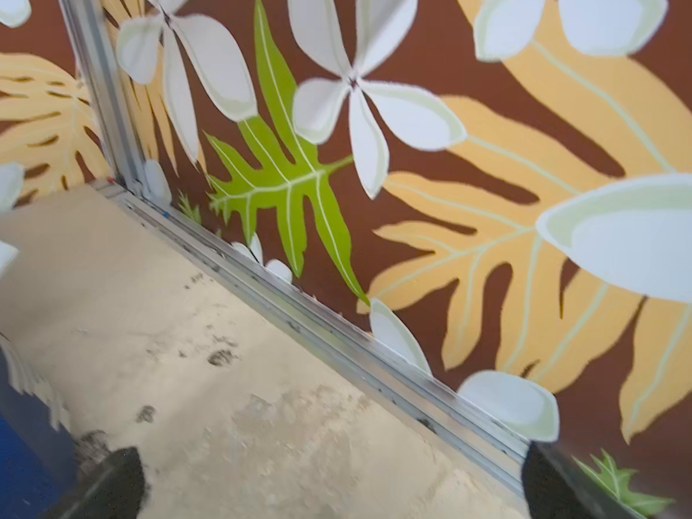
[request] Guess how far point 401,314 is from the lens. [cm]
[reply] The z-distance from the camera to point 401,314 is 34 cm.
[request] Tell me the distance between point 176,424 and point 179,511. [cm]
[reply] Point 176,424 and point 179,511 are 5 cm apart.
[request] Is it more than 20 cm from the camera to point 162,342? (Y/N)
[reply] Y
